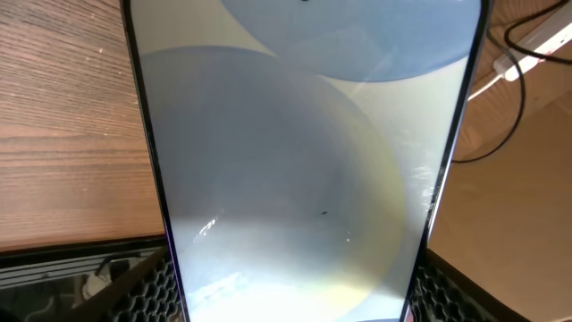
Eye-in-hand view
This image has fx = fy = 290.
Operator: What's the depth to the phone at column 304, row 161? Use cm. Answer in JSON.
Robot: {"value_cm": 7.3}
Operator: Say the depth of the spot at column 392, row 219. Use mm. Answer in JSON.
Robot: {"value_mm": 80}
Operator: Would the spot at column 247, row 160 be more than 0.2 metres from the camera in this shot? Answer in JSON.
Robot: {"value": false}
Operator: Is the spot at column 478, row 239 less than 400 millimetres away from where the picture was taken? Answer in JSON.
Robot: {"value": false}
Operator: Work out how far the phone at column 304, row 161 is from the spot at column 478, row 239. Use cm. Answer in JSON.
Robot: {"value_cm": 91.1}
